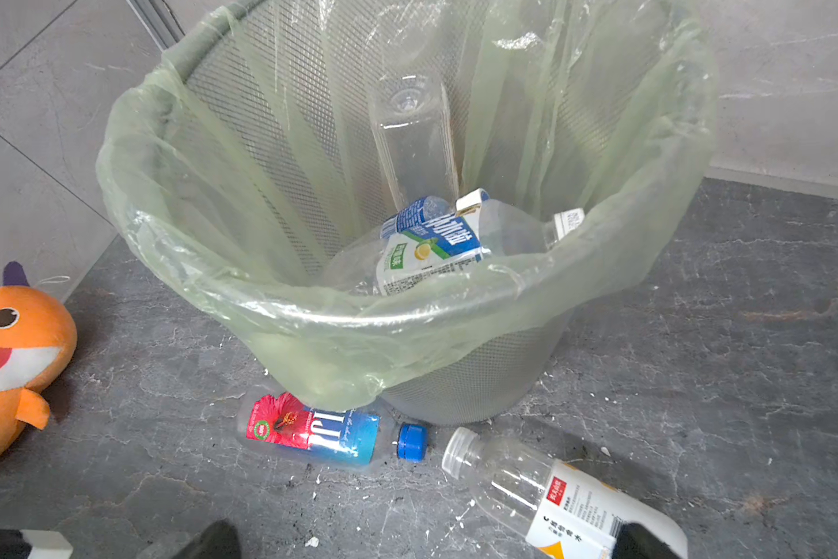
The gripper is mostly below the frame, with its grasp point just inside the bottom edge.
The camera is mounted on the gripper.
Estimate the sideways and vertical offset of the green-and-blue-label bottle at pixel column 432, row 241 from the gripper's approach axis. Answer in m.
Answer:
left 0.003, up 0.020
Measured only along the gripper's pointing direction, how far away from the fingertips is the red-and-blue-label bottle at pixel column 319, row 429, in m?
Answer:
0.201
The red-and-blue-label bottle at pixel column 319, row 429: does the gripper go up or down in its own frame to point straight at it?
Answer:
down
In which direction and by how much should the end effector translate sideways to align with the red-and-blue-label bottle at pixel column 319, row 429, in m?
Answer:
left 0.102
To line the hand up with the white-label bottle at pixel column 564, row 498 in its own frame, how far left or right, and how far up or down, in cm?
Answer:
right 9.8, down 15.7
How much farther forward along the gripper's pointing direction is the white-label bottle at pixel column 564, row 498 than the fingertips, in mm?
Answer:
144
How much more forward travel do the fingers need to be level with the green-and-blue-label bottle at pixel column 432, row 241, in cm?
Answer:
17.3
